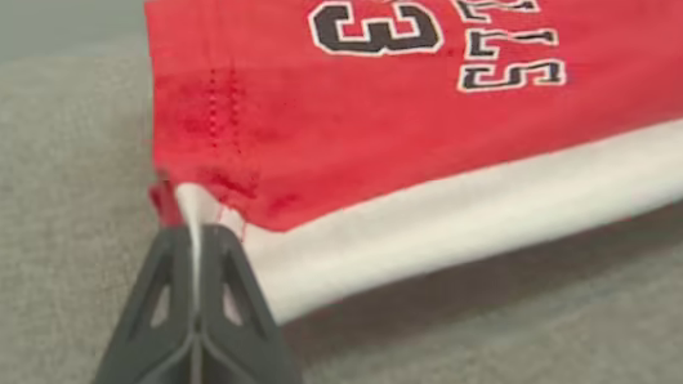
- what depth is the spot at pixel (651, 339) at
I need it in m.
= 0.144
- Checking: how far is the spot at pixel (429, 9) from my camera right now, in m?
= 0.165
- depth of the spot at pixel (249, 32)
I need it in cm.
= 14.5
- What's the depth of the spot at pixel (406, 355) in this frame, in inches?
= 5.2
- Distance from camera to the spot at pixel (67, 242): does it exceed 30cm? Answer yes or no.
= no
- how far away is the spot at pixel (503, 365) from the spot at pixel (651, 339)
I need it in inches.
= 1.3
